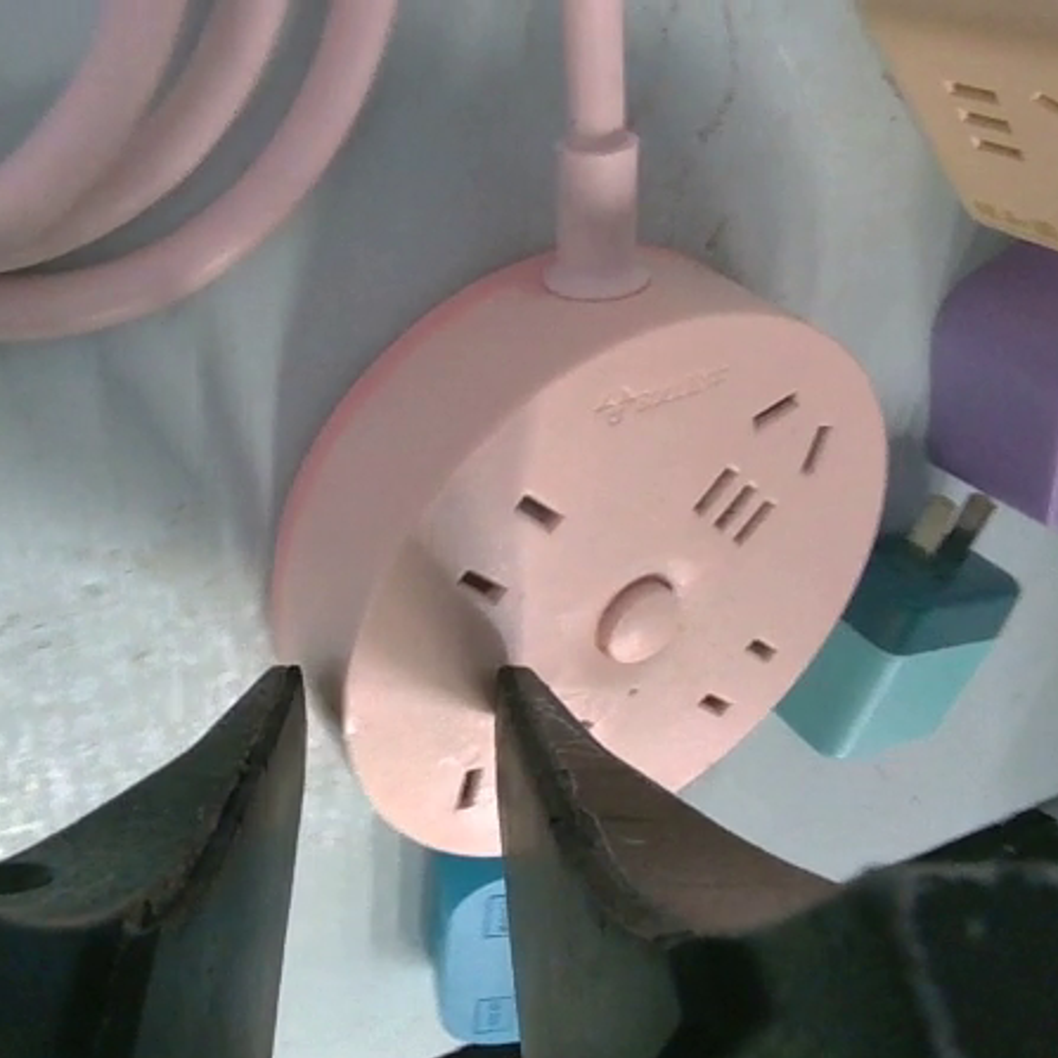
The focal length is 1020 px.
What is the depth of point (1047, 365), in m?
0.181
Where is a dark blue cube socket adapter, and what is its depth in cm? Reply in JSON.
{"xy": [884, 680], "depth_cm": 21.2}
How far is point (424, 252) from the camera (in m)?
0.140
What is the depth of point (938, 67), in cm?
14.2
